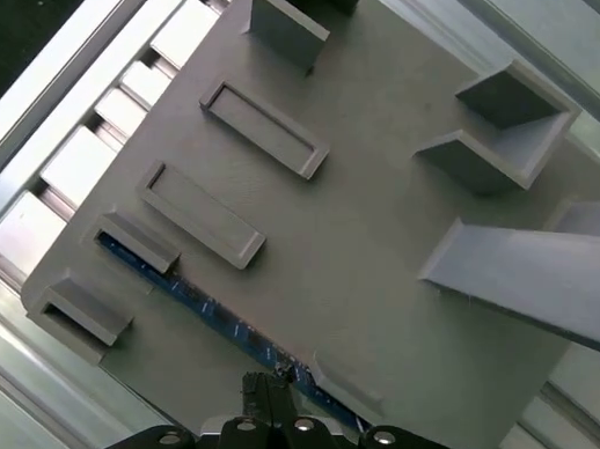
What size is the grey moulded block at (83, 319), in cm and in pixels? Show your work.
Physical size ≈ 3.5 cm
Edges: (42, 291), (114, 341)
Size in pixels = √((114 - 42)² + (341 - 291)²) = 88 px
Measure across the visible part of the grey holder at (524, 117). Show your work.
Physical size ≈ 5.1 cm
Edges: (462, 185), (537, 77)
Size in pixels = √((537 - 462)² + (185 - 77)²) = 131 px
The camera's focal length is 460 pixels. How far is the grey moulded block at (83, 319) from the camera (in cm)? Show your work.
Distance from the camera = focal length · physical size / size in pixels = 460 · 3.5 / 88 = 18.3 cm
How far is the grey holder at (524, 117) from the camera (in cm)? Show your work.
Distance from the camera = focal length · physical size / size in pixels = 460 · 5.1 / 131 = 17.9 cm
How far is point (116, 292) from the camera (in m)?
0.206
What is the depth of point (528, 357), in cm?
20.8
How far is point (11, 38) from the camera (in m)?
1.048
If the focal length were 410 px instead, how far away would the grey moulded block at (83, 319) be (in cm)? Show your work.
Distance from the camera = focal length · physical size / size in pixels = 410 · 3.5 / 88 = 16.3 cm
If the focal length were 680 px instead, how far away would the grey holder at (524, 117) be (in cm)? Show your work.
Distance from the camera = focal length · physical size / size in pixels = 680 · 5.1 / 131 = 26.5 cm
